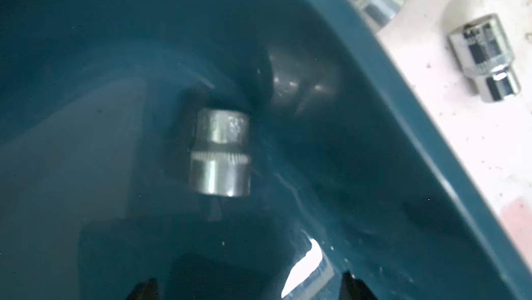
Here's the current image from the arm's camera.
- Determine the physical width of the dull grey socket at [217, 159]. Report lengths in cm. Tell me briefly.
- That'd be about 1.8 centimetres.
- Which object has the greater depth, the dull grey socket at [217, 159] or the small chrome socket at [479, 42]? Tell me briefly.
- The small chrome socket, I'd say.
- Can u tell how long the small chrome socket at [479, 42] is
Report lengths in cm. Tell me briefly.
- I'd guess 3.1 centimetres.
